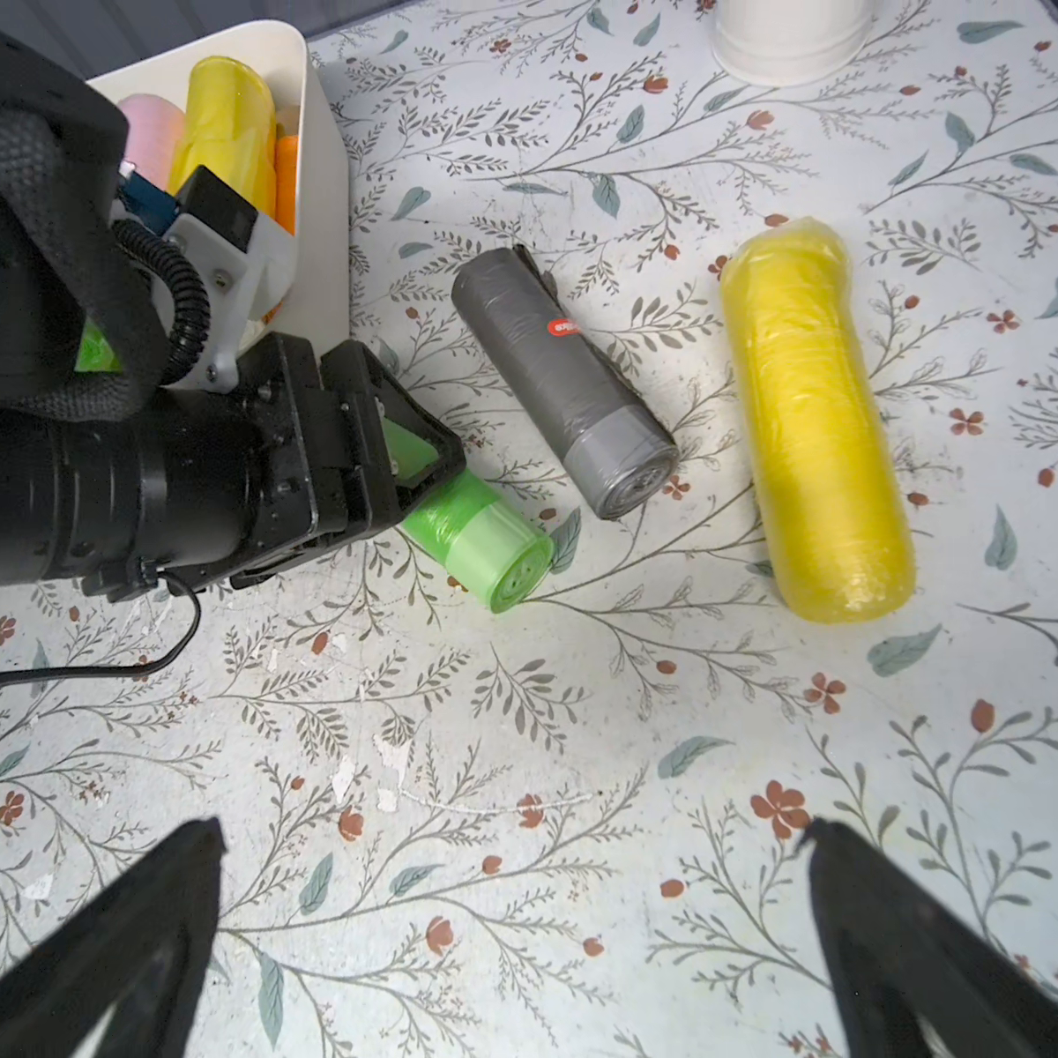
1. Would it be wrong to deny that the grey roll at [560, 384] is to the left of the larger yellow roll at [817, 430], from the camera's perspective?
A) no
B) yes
B
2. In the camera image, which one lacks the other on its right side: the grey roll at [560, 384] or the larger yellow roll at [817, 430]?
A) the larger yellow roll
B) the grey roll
A
